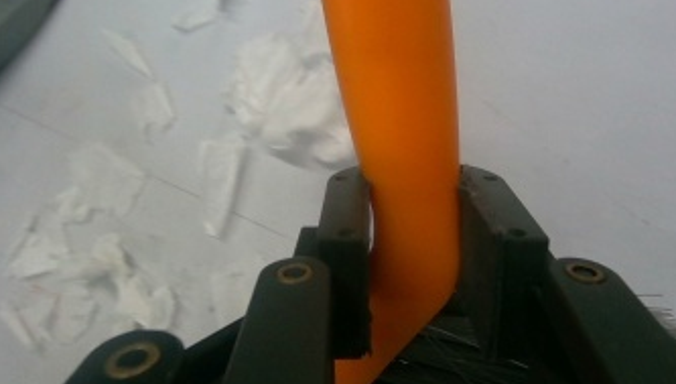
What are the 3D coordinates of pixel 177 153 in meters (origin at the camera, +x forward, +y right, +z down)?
(0.265, -0.093, -0.023)

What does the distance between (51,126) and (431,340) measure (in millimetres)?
316

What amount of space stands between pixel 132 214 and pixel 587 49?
251 mm

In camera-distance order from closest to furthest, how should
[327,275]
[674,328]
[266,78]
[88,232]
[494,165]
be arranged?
[327,275], [674,328], [494,165], [266,78], [88,232]

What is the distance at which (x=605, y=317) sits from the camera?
0.191 feet

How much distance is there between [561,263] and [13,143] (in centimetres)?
40.3

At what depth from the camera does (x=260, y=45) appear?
0.250 meters

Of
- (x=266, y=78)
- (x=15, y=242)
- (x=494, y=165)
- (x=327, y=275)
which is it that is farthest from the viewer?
(x=15, y=242)

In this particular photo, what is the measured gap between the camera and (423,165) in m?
0.091

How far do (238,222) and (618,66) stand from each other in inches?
7.27

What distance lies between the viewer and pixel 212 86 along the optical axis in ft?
0.875

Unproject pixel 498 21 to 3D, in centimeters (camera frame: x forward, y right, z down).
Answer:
(19.1, 7.2, -7.7)

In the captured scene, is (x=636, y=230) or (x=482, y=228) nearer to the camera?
(x=482, y=228)

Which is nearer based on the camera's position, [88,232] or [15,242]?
[88,232]

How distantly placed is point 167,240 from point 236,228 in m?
0.047

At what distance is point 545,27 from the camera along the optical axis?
180mm

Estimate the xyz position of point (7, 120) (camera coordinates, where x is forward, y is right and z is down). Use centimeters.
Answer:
(36.7, -26.0, -5.7)

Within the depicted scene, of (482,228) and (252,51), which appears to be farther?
(252,51)

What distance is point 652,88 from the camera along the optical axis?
0.508ft

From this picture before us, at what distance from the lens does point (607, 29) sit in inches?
6.60

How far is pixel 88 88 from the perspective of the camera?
329mm

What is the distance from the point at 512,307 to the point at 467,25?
0.159 m

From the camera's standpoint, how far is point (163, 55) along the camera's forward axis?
0.976ft
